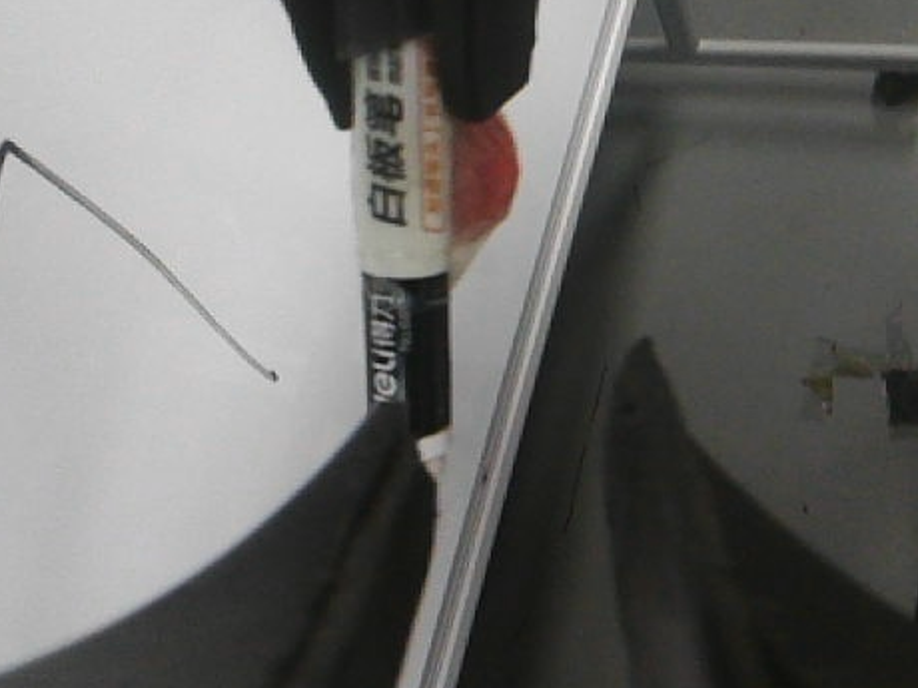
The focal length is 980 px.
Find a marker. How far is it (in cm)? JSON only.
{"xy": [402, 136], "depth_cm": 14.7}
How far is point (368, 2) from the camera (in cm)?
13.9
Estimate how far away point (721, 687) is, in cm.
7.6
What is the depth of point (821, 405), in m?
1.099
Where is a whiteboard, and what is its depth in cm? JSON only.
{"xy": [82, 445], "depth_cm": 35.6}
